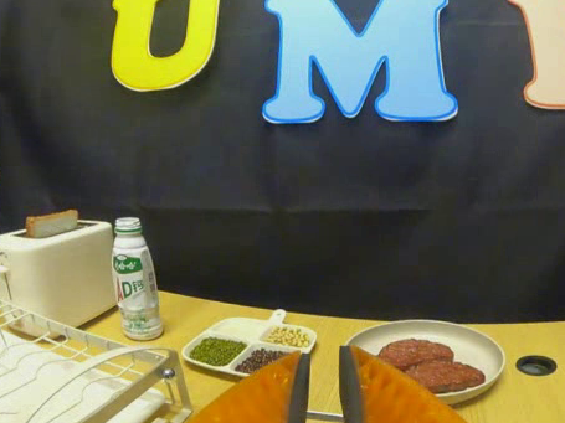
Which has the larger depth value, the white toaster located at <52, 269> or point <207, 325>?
Point <207, 325>
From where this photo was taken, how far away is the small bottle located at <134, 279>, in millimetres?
~522mm
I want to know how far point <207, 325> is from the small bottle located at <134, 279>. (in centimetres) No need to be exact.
~15cm
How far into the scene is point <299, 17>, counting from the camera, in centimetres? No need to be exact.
~68cm
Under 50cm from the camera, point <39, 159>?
No
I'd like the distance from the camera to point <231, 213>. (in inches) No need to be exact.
~30in
